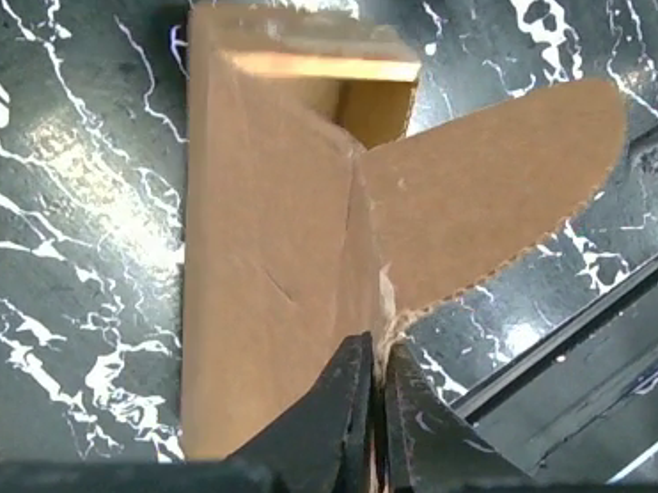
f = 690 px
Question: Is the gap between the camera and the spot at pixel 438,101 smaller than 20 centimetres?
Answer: No.

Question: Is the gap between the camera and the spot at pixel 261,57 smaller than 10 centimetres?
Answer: No.

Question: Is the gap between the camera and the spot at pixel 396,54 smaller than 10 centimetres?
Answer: No.

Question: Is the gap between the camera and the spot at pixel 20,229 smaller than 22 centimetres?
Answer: No.

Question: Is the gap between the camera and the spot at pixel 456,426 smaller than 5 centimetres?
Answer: No.

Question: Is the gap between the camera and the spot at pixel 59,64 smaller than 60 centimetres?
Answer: Yes.

